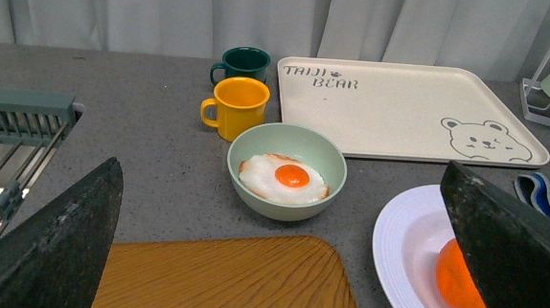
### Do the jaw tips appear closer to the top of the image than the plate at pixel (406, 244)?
Yes.

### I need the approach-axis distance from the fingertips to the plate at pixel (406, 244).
Around 18.6 centimeters.

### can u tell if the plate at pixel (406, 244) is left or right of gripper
Right.

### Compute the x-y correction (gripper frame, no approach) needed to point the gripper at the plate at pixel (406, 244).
15.8 centimeters right / 25.2 centimeters down.

